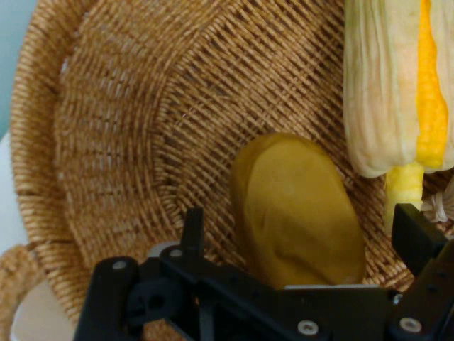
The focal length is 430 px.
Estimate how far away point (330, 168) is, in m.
0.204
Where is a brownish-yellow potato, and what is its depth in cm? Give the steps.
Position in the image: (298, 214)
Edges: (235, 219), (351, 204)
Size in the image = sqrt((351 - 235)**2 + (219 - 204)**2) = 117 px
True size ~ 5.5 cm
Depth = focal length * true size / size in the image = 430 * 5.5 / 117 = 20.2 cm
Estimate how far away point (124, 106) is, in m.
0.242
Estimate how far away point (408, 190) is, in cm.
19.9
